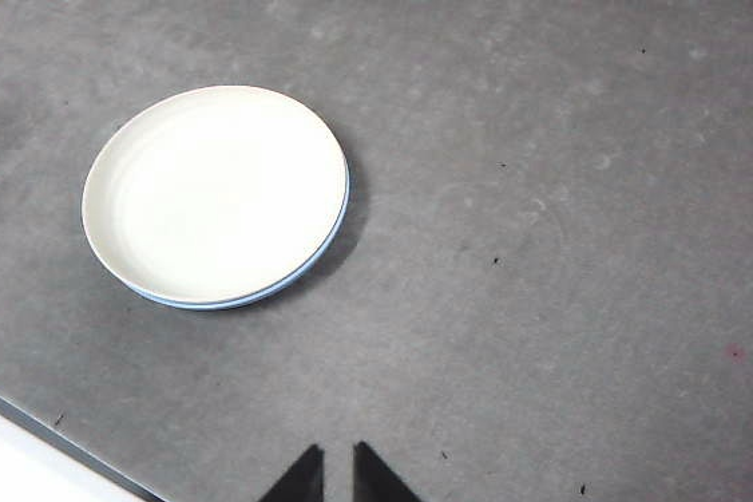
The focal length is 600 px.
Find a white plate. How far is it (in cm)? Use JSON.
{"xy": [216, 194], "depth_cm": 48.7}
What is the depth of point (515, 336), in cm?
40.7
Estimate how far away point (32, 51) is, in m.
0.63
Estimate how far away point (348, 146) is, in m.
0.51
